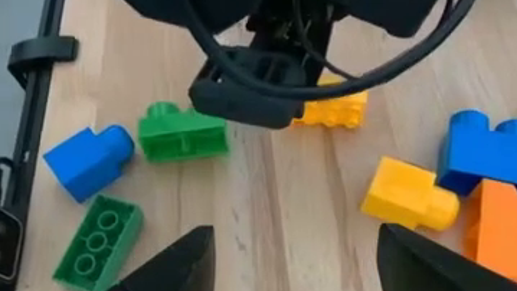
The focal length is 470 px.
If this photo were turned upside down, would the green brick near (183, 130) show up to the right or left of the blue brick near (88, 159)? left
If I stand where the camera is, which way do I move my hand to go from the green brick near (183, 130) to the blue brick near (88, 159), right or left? left
